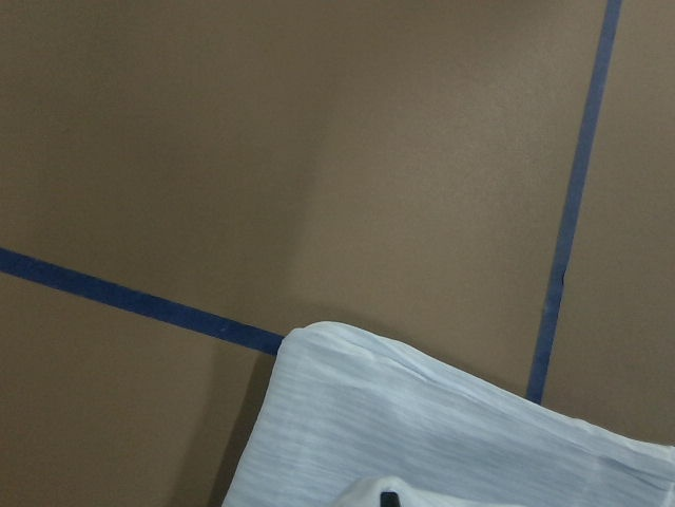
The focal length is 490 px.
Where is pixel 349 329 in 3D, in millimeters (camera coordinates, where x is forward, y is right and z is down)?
(222, 5, 33)

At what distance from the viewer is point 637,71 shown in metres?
0.299

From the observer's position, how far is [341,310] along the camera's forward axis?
0.242 m

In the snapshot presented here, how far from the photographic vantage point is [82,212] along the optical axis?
221 millimetres

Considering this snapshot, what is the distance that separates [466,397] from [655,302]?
0.140 m

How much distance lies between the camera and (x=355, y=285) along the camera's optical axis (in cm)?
24.4

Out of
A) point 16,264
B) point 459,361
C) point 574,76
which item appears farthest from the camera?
point 574,76

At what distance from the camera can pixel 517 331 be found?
10.13 inches

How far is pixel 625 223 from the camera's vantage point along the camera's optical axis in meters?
0.286

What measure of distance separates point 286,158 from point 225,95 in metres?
0.043

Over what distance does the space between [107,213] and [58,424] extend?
0.093 metres

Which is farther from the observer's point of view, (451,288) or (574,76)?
(574,76)

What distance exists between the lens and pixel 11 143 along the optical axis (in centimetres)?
21.9

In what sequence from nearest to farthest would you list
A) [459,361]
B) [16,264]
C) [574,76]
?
[16,264], [459,361], [574,76]

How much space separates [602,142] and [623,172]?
22 millimetres

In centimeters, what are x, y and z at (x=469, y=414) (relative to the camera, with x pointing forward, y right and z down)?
(23.0, 6.2, 7.4)

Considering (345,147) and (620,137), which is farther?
(620,137)

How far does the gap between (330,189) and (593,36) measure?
0.631ft

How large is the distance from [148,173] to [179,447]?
0.410ft

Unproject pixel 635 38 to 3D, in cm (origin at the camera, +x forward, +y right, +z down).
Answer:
(30.2, 18.4, -13.5)

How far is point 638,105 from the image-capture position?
29.7 cm

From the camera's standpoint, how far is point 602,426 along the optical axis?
26.3 cm

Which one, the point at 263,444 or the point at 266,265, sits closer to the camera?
the point at 263,444
